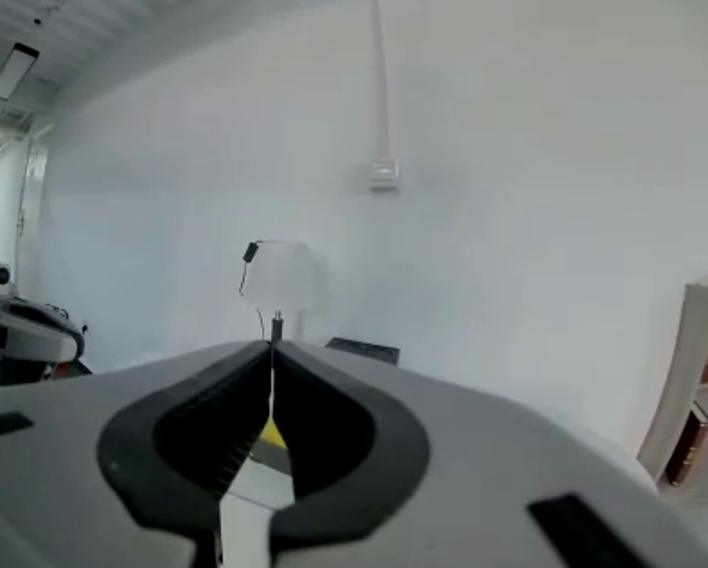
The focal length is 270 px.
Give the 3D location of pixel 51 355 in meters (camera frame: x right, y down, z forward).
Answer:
(-0.233, 0.080, 0.138)

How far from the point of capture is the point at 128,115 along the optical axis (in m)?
0.98

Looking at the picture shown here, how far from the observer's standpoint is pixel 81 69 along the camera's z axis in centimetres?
106.7

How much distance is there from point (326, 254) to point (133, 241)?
1030 millimetres

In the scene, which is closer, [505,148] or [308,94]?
[505,148]

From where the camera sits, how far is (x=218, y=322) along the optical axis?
991 mm

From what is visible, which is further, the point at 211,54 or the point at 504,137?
the point at 211,54

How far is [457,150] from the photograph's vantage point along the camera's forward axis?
2.423 feet

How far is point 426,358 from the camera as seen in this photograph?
2.779ft

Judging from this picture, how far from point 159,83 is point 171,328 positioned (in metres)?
1.31

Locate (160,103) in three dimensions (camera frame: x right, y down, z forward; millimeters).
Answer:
(-964, -899, 924)

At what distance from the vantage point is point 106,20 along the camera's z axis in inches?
28.55

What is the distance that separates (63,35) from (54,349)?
103.77 inches

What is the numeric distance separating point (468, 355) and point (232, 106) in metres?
1.22

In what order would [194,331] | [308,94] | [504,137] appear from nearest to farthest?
[504,137] → [308,94] → [194,331]

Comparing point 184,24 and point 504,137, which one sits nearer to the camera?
point 504,137

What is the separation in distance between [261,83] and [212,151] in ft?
1.16

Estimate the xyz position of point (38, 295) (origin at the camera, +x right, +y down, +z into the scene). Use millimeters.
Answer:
(-2802, 358, 1473)

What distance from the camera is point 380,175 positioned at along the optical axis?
0.75 metres

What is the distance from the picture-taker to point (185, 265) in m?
1.00

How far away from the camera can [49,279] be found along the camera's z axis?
1.38 meters

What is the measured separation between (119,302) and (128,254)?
29.3 cm

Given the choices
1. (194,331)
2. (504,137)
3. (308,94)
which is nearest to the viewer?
(504,137)
